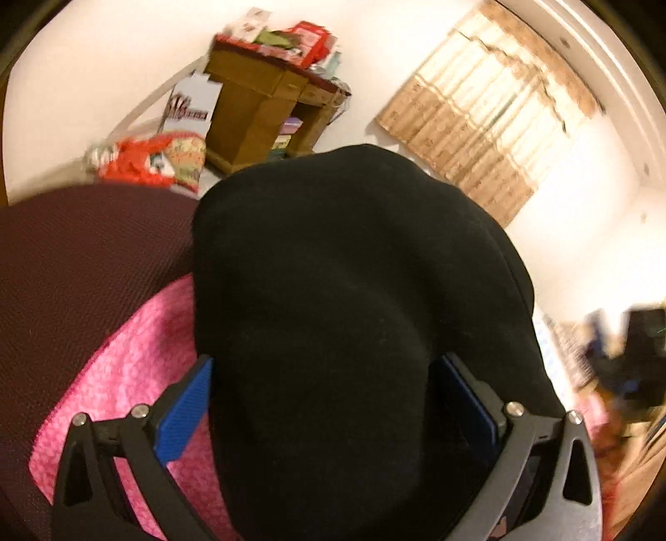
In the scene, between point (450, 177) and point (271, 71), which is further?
point (450, 177)

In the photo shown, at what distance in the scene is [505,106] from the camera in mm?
1203

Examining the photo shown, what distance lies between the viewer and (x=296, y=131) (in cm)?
164.3

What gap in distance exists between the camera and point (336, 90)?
142.0cm

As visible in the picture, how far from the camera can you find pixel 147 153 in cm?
89.2

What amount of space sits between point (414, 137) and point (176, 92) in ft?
5.420

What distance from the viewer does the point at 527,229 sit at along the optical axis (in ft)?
5.350

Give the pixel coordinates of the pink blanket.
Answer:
[125,383]

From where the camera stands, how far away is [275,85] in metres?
0.926

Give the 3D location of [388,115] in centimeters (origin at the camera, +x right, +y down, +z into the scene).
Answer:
(48.7, -129.3, 160.8)

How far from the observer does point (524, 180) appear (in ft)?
4.699

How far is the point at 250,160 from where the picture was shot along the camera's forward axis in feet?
4.350

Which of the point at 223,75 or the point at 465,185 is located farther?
the point at 465,185

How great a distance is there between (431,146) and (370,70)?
80.1cm

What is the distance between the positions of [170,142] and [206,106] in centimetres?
27.8

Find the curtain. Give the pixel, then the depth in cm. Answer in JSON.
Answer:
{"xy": [487, 137], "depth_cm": 140.7}

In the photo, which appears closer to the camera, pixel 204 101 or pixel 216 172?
pixel 204 101

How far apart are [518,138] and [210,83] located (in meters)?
2.111

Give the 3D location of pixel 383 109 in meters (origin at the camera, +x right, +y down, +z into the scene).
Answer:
(0.460, -1.372, 1.628)
